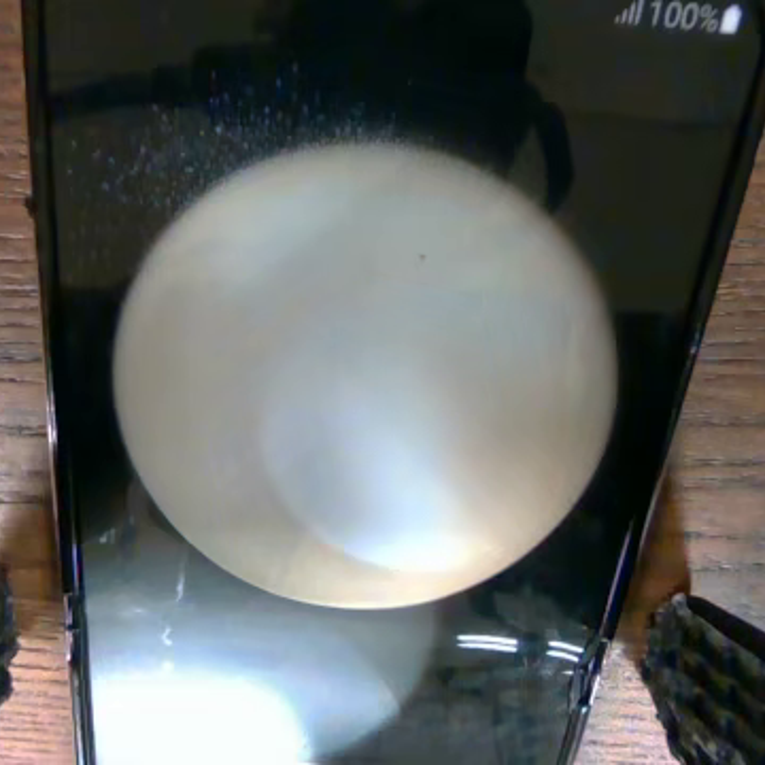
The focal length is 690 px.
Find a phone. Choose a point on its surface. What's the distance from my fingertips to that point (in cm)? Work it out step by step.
Where the fingertips would meet: pixel (338, 628), depth ≈ 9.5 cm
Phone: pixel (596, 96), depth ≈ 7.2 cm
Ahead = object depth − fingertip depth = 7.2 − 9.5 = -2.3 cm
Right of the fingertips ≈ 2.7 cm
Down from the fingertips ≈ -6.4 cm
Distance = √(ahead² + right² + down²) = √((-2.3)² + 2.7² + (-6.4)²) = 7.3 cm
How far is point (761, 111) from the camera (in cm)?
7.3
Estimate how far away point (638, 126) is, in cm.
7.3
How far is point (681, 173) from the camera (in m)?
0.075
